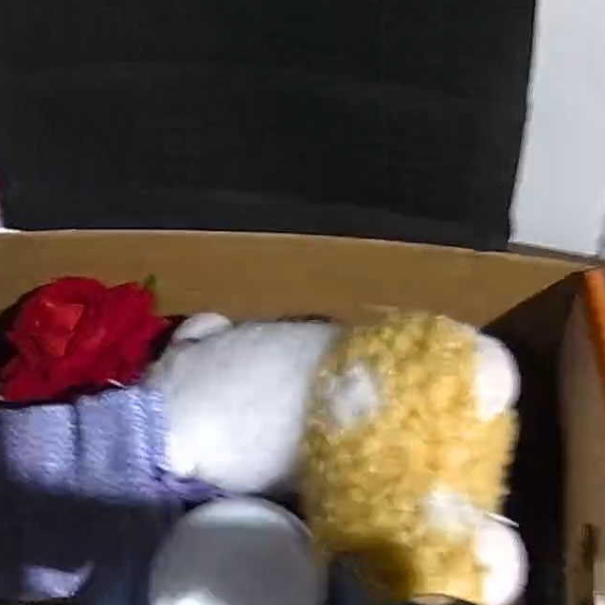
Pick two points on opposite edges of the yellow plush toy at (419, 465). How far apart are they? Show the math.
Actual span ≈ 5.3 cm
Edge pixels: (300, 465), (509, 465)
Span in pixels = 509 - 300 = 209 px
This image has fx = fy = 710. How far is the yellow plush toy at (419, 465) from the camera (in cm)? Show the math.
Distance from the camera = focal length × actual span / span in pixels = 710 × 5.3 / 209 = 18.0 cm
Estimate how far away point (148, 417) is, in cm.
19.1
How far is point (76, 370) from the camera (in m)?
0.219
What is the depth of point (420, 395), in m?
0.169
